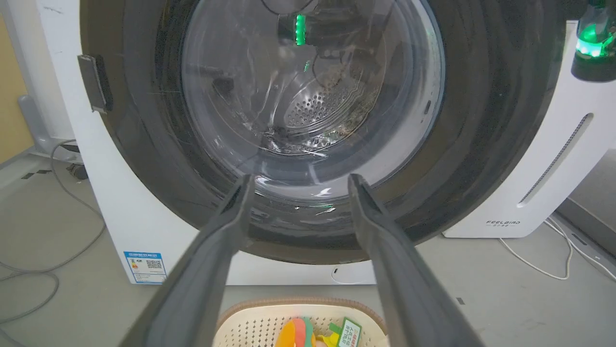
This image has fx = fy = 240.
Estimate how far from the lens pixel (220,156) is. No need to be exact. Use a full sentence.
In camera coordinates, pixel (220,156) has a depth of 36 cm.
Estimate how far from the lens pixel (203,152) is. No need to be exact. Use a full sentence.
In camera coordinates, pixel (203,152) has a depth of 35 cm.
Estimate how far from the lens pixel (41,148) is. No need to be exact. Use a full sentence.
In camera coordinates, pixel (41,148) has a depth of 78 cm.
Estimate how far from the lens pixel (57,54) is. No need to be exact. Use a full sentence.
In camera coordinates, pixel (57,54) has a depth of 25 cm.
Estimate how far from the lens pixel (137,158) is. No need to be exact. Use a full sentence.
In camera coordinates, pixel (137,158) has a depth of 30 cm.
Estimate how far from the lens pixel (74,230) is. No need to be exact. Use a full sentence.
In camera coordinates, pixel (74,230) has a depth of 62 cm.
